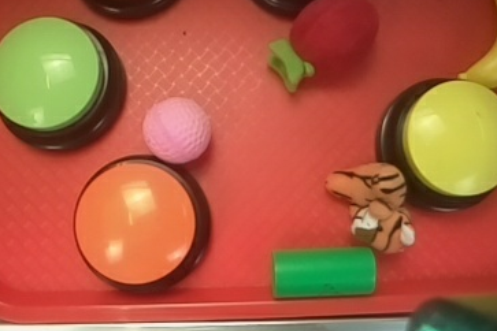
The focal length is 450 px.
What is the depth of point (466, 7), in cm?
30.3
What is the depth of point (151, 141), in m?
0.264
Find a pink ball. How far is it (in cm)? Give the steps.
Position in the image: (177, 129)
Endpoints: (143, 130), (210, 130)
Span in the image = 210 - 143 = 67 px
True span ≈ 3.9 cm
Depth = focal length * true span / span in the image = 450 * 3.9 / 67 = 26.2 cm
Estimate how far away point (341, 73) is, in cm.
29.8
